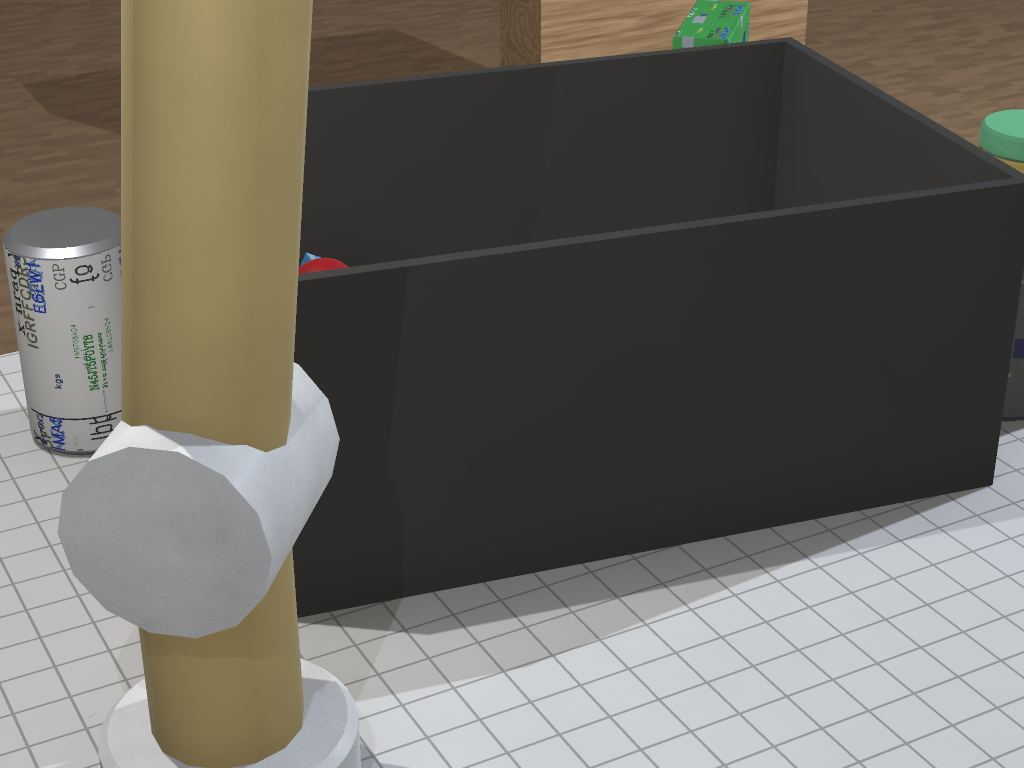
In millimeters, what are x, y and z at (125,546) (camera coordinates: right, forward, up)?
(-134, 604, -57)

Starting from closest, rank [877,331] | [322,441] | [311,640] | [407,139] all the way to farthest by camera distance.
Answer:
1. [322,441]
2. [311,640]
3. [877,331]
4. [407,139]

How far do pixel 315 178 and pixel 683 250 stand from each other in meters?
0.281

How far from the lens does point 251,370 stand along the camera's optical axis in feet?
1.930

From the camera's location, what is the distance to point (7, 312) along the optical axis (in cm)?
255.1

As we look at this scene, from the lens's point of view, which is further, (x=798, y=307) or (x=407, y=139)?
(x=407, y=139)

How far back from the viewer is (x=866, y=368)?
0.852 m

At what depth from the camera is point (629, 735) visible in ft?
2.403

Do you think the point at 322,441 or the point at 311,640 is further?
the point at 311,640

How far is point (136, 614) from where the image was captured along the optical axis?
61.7 centimetres

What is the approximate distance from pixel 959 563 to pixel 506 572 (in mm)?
221

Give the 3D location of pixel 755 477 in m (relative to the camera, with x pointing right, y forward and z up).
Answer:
(0.121, 0.860, -0.046)

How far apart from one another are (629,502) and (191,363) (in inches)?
12.43

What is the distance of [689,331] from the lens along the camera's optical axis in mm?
809

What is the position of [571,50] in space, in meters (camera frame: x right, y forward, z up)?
(0.089, 2.606, 0.501)

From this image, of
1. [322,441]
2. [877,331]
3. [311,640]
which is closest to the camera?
[322,441]

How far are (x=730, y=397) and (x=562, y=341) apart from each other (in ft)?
0.317

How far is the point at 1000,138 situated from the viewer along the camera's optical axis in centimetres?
101.4

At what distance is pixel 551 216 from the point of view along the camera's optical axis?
104.7 cm

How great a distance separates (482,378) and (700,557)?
0.505 ft

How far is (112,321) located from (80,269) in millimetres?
36

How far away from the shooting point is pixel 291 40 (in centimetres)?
54.2

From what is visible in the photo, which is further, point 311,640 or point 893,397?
point 893,397
